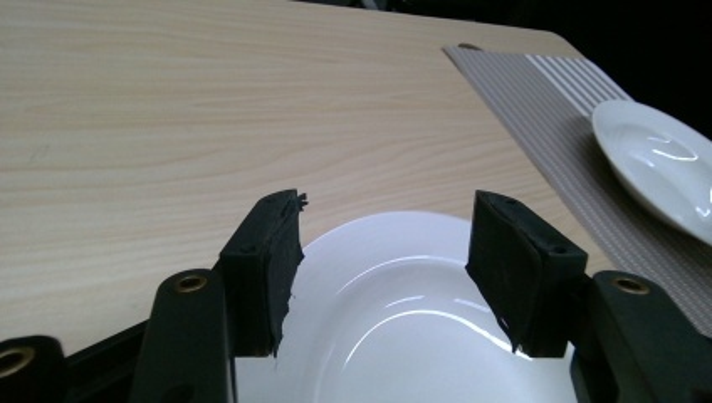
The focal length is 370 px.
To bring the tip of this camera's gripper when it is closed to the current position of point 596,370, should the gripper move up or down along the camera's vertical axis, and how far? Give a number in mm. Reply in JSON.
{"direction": "down", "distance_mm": 22}

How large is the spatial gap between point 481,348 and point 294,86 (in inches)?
9.97

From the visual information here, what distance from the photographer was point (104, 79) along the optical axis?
265mm

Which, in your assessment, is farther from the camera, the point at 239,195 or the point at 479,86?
the point at 479,86

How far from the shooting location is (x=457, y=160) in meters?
0.33

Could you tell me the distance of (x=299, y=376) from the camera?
150 mm

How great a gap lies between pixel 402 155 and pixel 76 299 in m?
0.24

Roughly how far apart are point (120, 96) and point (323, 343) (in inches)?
9.03

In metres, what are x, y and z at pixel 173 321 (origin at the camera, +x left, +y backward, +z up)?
(0.030, -0.061, -0.020)

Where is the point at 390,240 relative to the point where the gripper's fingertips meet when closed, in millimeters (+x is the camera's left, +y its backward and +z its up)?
(-9, -85, -14)

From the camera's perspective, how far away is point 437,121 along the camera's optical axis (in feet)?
1.16

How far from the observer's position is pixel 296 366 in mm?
151

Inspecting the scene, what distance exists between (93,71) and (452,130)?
11.89 inches

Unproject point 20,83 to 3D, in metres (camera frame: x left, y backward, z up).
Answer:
(0.224, -0.242, 0.079)

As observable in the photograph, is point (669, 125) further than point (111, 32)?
Yes

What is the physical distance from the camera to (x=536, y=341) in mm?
74

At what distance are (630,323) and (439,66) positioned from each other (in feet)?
1.35

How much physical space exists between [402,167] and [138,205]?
0.19 meters

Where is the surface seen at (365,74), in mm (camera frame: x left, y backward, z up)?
(-9, -368, 128)

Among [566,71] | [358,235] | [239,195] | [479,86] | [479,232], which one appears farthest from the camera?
[566,71]

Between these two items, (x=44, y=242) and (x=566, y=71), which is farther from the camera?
(x=566, y=71)

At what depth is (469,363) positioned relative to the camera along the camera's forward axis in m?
0.20

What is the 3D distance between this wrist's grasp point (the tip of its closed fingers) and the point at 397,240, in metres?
0.09

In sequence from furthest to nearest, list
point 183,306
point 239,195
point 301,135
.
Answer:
1. point 301,135
2. point 239,195
3. point 183,306

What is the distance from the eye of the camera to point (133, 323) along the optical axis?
17.8cm

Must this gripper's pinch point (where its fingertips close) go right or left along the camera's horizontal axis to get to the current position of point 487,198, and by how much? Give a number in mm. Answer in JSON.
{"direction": "right", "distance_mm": 24}

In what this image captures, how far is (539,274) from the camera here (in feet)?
0.23
